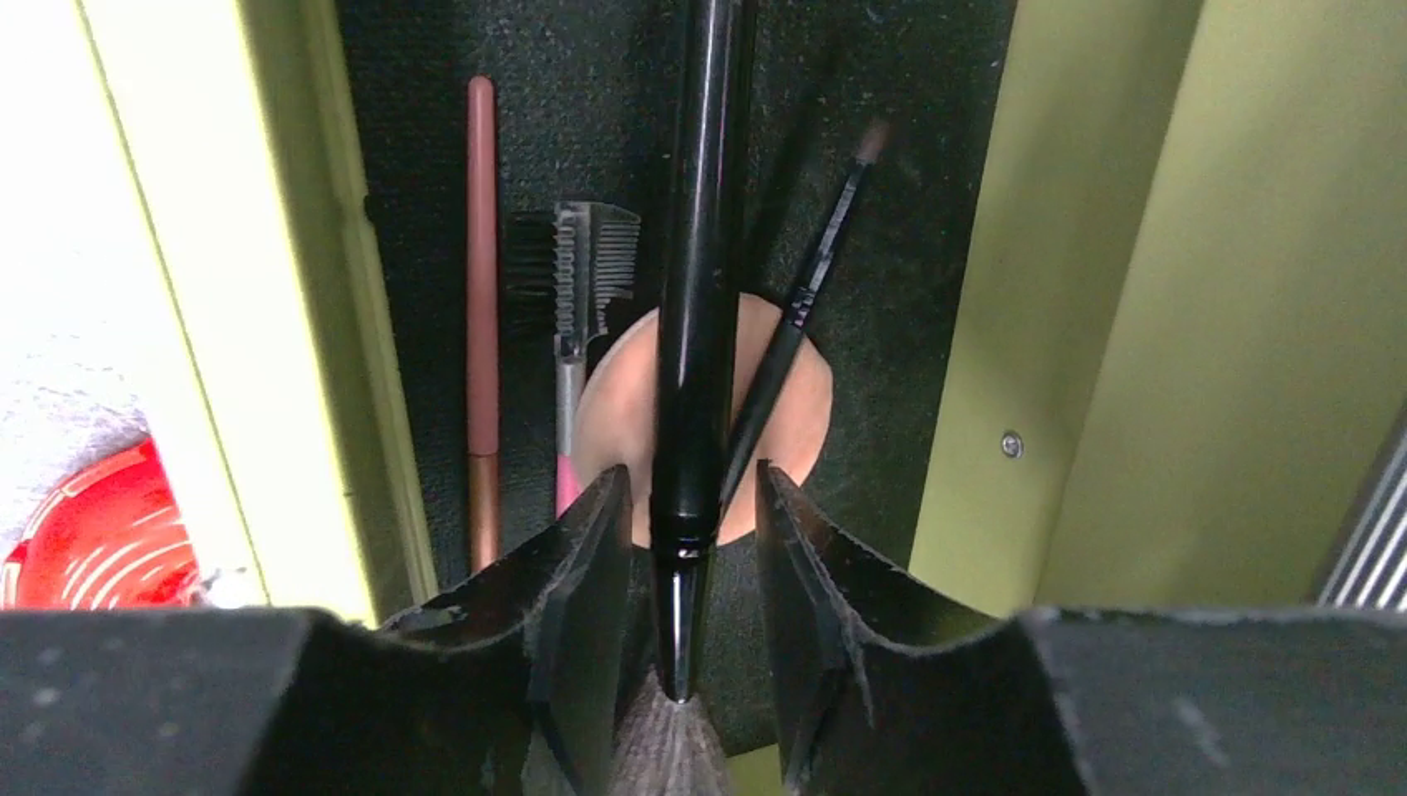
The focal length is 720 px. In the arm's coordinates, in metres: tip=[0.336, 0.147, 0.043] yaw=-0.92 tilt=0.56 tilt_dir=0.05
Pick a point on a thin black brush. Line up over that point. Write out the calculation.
Thin black brush: at (818, 266)
Spot straight below the gripper: (692, 480)
Error right in the picture ≈ 0.032 m
Error up in the picture ≈ 0.040 m
Picture right, in the arm's axes = (cos(yaw), sin(yaw)) = (cos(-0.92), sin(-0.92)) = (0.606, -0.796)
Picture up, in the arm's axes = (-sin(yaw), cos(yaw)) = (0.796, 0.606)
Move = error right · picture right + error up · picture up = 0.032 · (0.606, -0.796) + 0.040 · (0.796, 0.606) = (0.051, -0.001) m
Target = tip + move = (0.336, 0.147) + (0.051, -0.001) = (0.387, 0.146) m
Distance to move = √(0.051² + (-0.001)²) = 0.051 m
Lined up before the move (within 0.02 m)? 0.051 ≥ 0.02, so no
